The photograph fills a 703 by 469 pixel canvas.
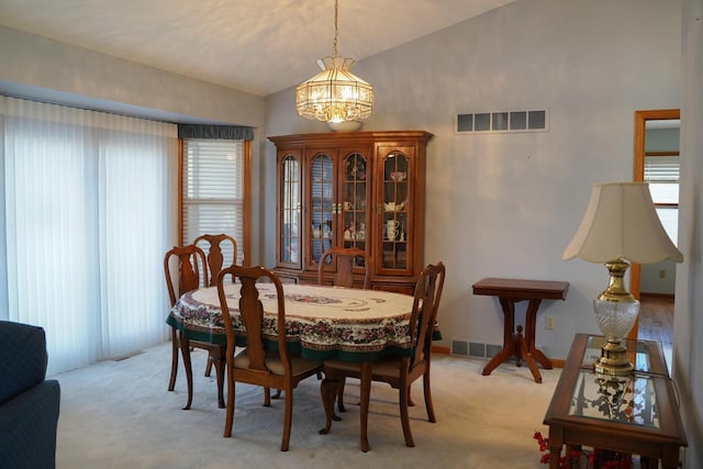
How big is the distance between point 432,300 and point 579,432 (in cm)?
147

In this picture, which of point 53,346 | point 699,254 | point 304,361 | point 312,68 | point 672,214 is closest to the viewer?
point 699,254

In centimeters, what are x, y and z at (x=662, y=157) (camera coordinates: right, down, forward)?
(439, -108, 823)

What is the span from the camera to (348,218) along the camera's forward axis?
5133mm

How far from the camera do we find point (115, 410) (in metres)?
3.69

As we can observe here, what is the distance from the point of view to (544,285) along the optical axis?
4.52 metres

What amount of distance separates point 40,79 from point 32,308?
164cm

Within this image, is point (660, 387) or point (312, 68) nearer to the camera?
point (660, 387)

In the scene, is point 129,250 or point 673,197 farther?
point 673,197

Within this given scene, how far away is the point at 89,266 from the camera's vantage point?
472cm

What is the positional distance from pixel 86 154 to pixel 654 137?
7.39 meters

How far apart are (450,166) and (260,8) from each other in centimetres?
206

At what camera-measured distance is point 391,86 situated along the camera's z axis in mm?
5242

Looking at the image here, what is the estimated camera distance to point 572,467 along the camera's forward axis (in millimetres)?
2467

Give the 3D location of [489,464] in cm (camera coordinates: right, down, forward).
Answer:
(70, 117, 297)

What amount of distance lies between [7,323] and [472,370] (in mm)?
3437

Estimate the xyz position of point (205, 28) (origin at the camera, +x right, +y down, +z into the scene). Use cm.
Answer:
(-102, -144, 408)

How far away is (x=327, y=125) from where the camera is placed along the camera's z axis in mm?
5402

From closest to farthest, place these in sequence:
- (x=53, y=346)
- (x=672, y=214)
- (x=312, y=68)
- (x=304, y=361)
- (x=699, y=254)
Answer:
(x=699, y=254), (x=304, y=361), (x=53, y=346), (x=312, y=68), (x=672, y=214)

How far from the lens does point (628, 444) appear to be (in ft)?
5.85

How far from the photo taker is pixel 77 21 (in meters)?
3.63

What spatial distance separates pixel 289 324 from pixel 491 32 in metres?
3.13
